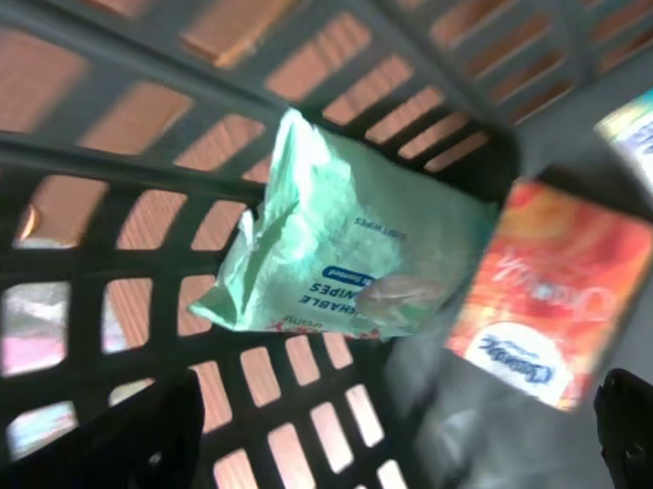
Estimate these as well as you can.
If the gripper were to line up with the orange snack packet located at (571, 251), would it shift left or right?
right

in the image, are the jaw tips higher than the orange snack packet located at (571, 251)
no

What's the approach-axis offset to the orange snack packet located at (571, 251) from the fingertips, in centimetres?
about 7.1 centimetres

